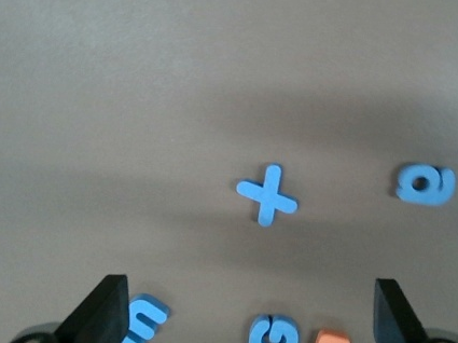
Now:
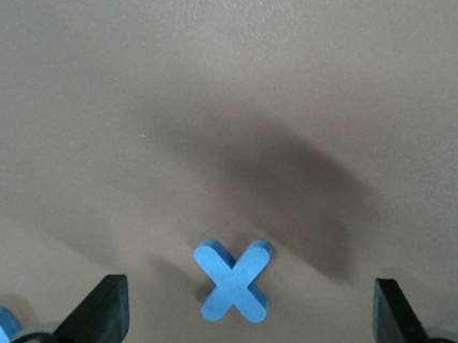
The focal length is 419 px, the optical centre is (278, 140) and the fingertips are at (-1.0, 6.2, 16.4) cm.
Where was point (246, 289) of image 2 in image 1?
[277, 194]
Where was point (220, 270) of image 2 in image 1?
[257, 191]
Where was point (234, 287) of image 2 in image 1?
[270, 197]
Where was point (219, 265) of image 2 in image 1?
[255, 189]
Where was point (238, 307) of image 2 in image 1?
[280, 209]
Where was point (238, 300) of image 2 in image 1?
[277, 203]
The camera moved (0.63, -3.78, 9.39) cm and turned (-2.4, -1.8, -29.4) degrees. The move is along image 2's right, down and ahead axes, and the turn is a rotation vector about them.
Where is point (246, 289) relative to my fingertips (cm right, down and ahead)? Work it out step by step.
Same point in image 1: (277, 194)
Lens distortion: small
Without the rotation = (277, 194) rotated by (2.4, 1.8, 29.4) degrees = (268, 173)
Disparity in y = 173 - 289 = -116 px
Pixels from centre = 173 - 140 = 33 px
Depth = (focal length * move down - pixels from centre * move ahead) / disparity = (419 * (-3.78) - 33 * 9.39) / (-116) = (-1583.82 - 309.87) / (-116) = -1893.69 / (-116) = 16.3 cm
Right of the camera = (x - centre x) * depth / focal length = (246 - 278) * 16.3 / 419 = -1.2 cm
Down from the camera = (y - centre y) * depth / focal length = (289 - 140) * 16.3 / 419 = 5.8 cm
From the fingertips = (right, down, depth) - fingertips = (-1.2, 5.8, 16.3) - (-1.0, 6.2, 16.4) = (-0.2, -0.4, -0.1) cm
Is that point where the fingertips would close? yes
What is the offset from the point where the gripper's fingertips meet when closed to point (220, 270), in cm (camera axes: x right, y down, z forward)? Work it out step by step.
Same point in image 1: (257, 191)
Lens distortion: small
Without the rotation = (257, 191) rotated by (2.4, 1.8, 29.4) degrees = (252, 160)
Disparity in y = 160 - 270 = -110 px
Pixels from centre = 160 - 140 = 20 px
Depth = (focal length * move down - pixels from centre * move ahead) / disparity = (419 * (-3.78) - 20 * 9.39) / (-110) = (-1583.82 - 187.8) / (-110) = -1771.62 / (-110) = 16.1 cm
Right of the camera = (x - centre x) * depth / focal length = (220 - 278) * 16.1 / 419 = -2.2 cm
Down from the camera = (y - centre y) * depth / focal length = (270 - 140) * 16.1 / 419 = 5.0 cm
From the fingertips = (right, down, depth) - fingertips = (-2.2, 5.0, 16.1) - (-1.0, 6.2, 16.4) = (-1.2, -1.2, -0.3) cm
Is that point where the fingertips would close? maybe
